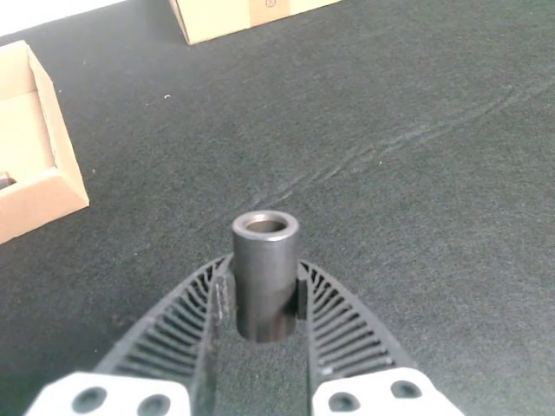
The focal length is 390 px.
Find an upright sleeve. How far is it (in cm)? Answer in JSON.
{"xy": [265, 300], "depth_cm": 11.7}
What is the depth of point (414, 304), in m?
0.23
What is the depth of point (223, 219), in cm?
26.5
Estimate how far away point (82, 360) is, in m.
0.22
